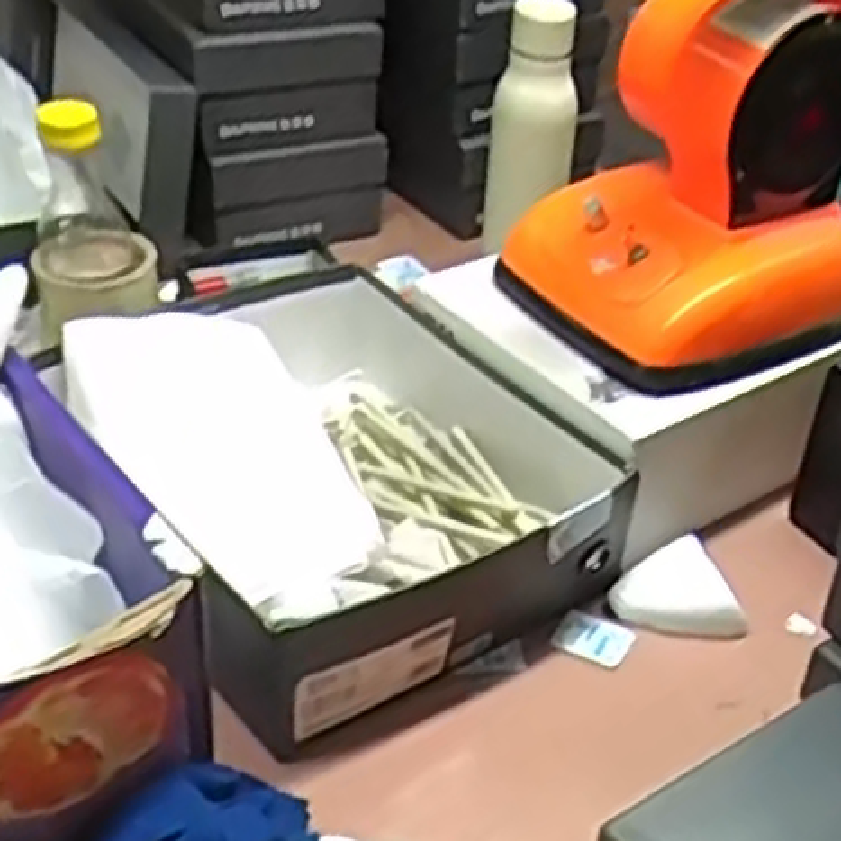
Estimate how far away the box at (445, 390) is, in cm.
84.7
